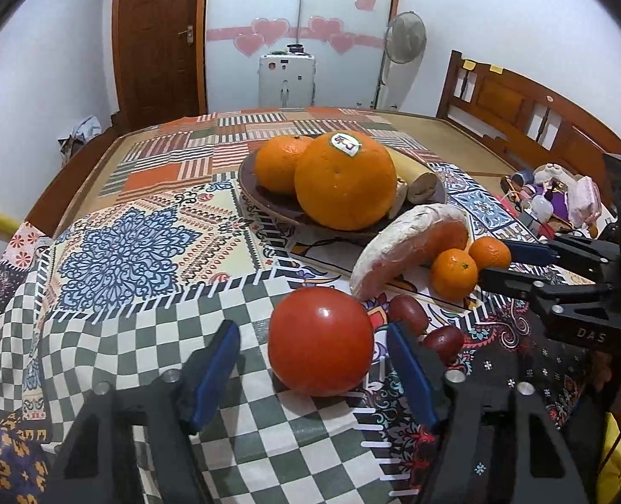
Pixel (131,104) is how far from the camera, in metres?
1.818 metres.
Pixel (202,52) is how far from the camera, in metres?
1.348 metres.
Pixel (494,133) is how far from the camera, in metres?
1.087 metres.
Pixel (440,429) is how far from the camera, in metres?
0.056 metres.
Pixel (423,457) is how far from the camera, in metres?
0.088 metres.
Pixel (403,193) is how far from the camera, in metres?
0.199 metres.
